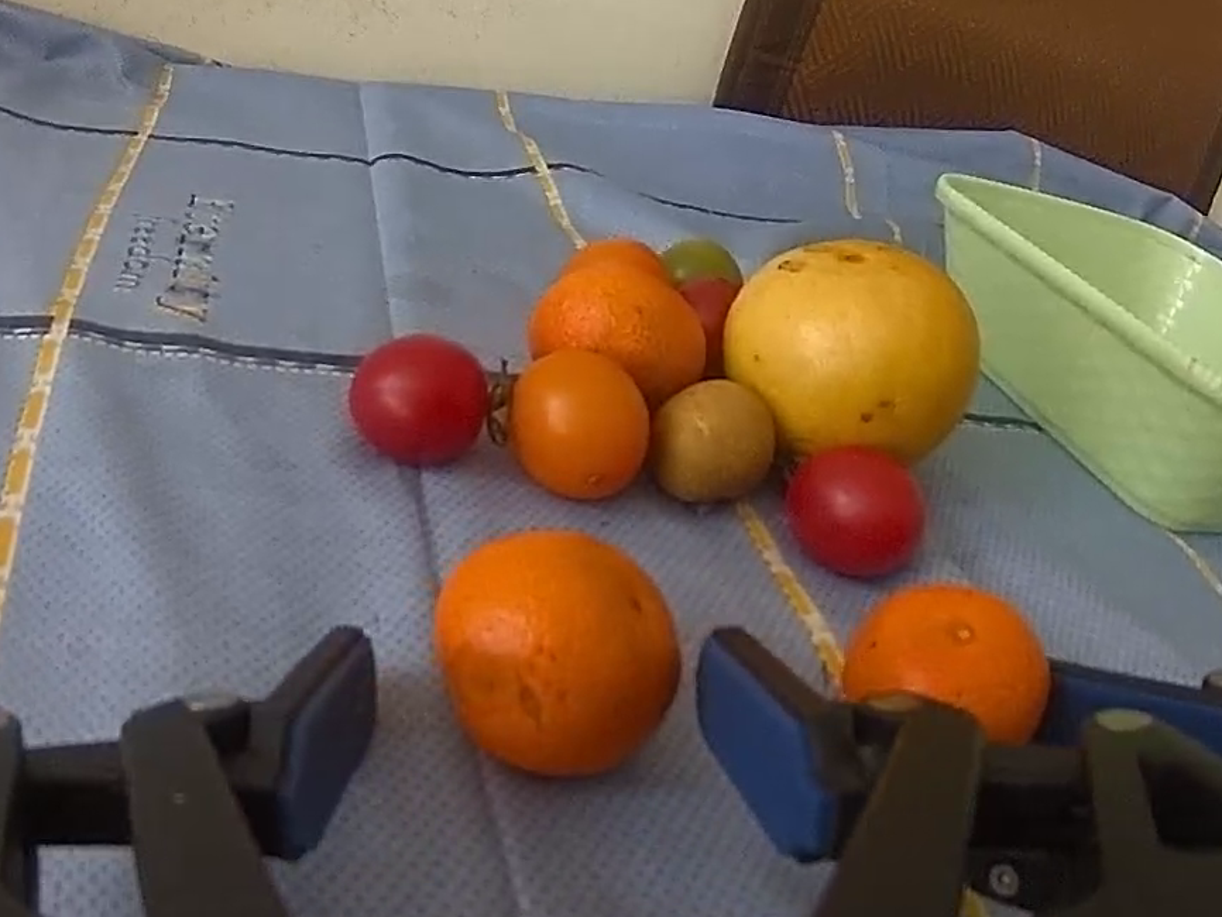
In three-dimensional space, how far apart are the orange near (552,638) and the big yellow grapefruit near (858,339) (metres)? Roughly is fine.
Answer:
0.12 metres
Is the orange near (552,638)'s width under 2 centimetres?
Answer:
No
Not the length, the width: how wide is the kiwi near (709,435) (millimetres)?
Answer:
28 millimetres
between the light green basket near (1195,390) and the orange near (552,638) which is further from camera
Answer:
The light green basket
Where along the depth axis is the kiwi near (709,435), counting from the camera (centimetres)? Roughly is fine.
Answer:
22 centimetres
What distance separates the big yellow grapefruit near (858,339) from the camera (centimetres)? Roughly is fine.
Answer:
23 centimetres
